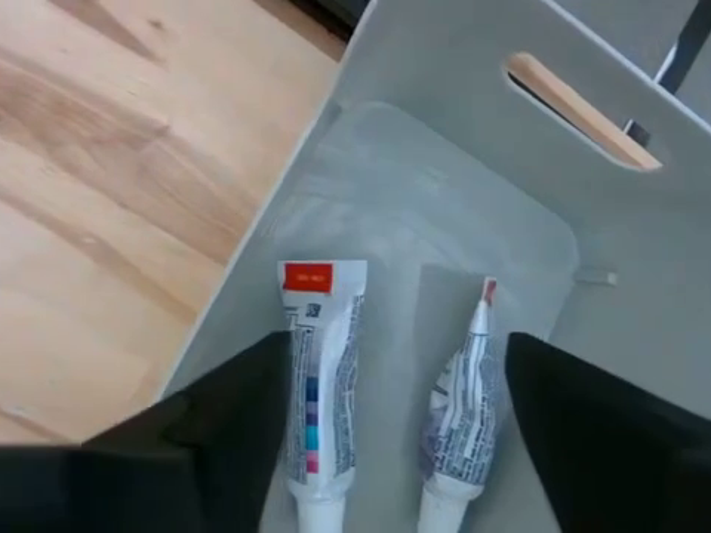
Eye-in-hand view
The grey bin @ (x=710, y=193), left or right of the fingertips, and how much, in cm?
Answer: 9.3 cm right.
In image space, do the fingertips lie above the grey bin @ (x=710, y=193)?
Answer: No.
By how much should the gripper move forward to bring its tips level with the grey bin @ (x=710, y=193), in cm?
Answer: 4.2 cm.
